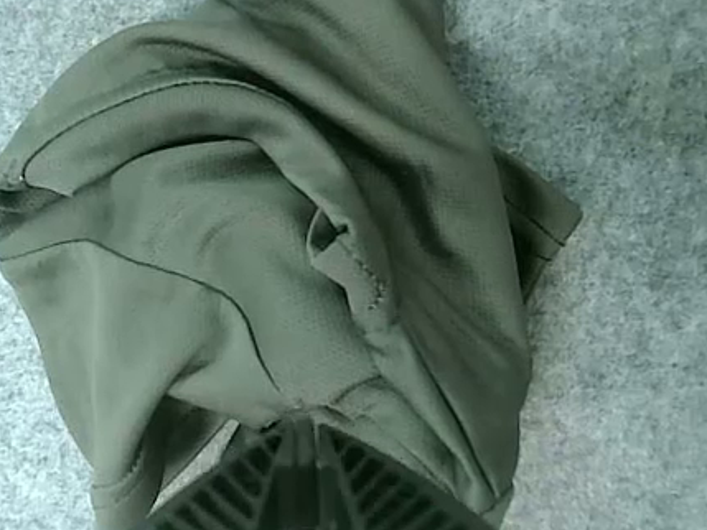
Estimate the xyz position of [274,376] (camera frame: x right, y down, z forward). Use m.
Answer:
(-0.020, 0.028, 0.182)

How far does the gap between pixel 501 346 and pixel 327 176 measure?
0.062m

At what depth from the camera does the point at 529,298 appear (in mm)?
232

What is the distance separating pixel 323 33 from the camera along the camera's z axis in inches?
7.98

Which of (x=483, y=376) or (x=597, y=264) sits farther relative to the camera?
(x=597, y=264)

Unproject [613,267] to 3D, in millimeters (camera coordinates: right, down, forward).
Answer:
(80, 1, 229)

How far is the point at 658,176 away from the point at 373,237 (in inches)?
3.93

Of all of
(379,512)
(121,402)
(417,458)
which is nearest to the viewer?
(379,512)

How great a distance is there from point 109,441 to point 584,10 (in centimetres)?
18.3

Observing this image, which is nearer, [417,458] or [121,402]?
[417,458]

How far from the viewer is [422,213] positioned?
19.6 centimetres

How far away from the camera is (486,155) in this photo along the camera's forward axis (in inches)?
7.74

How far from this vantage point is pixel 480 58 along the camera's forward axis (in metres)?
0.226

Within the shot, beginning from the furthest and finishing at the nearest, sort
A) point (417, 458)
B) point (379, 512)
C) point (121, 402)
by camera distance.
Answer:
point (121, 402) → point (417, 458) → point (379, 512)

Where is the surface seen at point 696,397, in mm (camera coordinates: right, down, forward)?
(107, 42, 230)

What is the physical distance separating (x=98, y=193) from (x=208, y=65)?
47mm

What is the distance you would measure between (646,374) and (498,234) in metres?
0.078

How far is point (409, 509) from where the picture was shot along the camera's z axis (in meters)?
0.104

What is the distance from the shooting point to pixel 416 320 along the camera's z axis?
0.177 meters

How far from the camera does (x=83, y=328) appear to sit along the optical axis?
0.226m

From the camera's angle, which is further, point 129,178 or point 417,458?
point 129,178

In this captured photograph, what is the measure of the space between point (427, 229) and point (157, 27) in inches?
3.56

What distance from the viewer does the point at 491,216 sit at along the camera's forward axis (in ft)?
0.638
